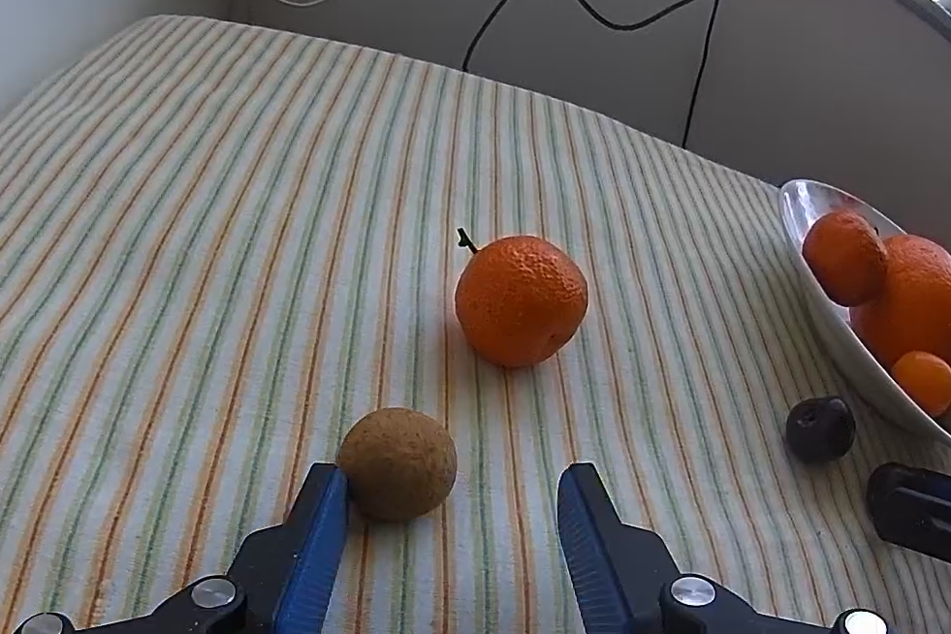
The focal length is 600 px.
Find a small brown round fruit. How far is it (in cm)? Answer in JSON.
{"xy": [397, 461], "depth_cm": 11.8}
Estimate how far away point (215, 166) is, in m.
0.194
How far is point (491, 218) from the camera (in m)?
0.216
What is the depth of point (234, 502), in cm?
11.9
